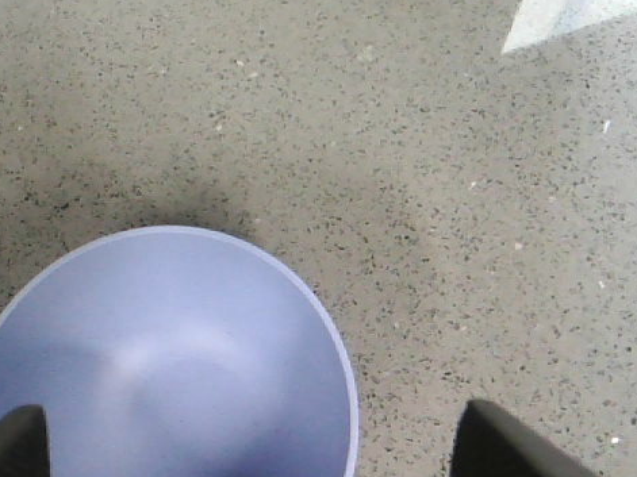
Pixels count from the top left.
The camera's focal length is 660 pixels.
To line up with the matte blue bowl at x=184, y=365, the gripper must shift left.
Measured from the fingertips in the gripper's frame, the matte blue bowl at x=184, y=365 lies 3.5 cm left, 8.3 cm down and 18.4 cm forward.
